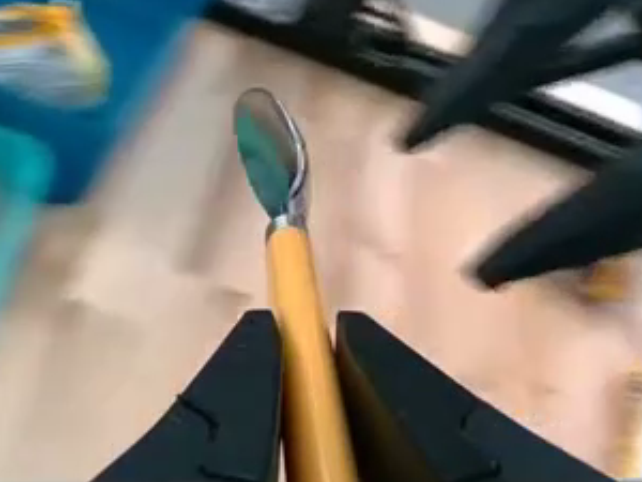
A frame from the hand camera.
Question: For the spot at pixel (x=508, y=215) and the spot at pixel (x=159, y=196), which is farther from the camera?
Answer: spot at pixel (x=508, y=215)

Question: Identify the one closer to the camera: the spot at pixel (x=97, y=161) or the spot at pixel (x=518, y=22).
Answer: spot at pixel (x=518, y=22)

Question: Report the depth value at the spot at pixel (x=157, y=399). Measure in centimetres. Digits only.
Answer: 31.6

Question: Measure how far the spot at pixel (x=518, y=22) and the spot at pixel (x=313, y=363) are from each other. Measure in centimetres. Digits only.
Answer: 9.8

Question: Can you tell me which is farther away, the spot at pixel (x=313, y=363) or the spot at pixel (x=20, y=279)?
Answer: spot at pixel (x=20, y=279)

